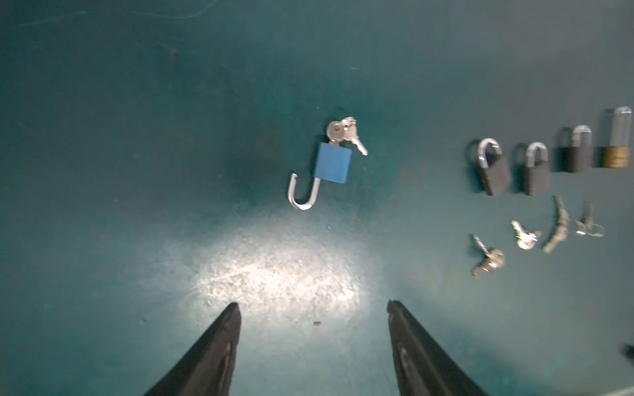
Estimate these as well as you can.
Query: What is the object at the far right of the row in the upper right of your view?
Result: A brass-colored padlock with a long shackle
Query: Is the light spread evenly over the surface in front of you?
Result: No, there is a bright patch of glare near the bottom center.
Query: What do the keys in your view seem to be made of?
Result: Shiny, silvery metal
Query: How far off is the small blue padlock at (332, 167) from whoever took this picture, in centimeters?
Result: 16.3 cm
